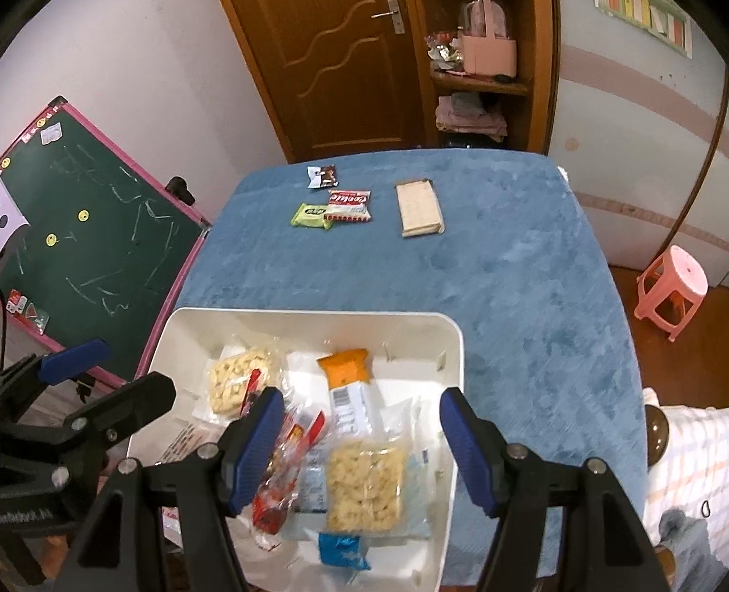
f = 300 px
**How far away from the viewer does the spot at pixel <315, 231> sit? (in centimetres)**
44.5 centimetres

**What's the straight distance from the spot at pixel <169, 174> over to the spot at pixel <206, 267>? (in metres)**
0.763 metres

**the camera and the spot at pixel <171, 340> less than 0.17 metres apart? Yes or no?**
no

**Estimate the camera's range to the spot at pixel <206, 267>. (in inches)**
18.0 inches

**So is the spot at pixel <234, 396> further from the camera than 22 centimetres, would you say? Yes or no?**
yes

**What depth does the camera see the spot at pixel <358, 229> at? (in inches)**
16.9 inches

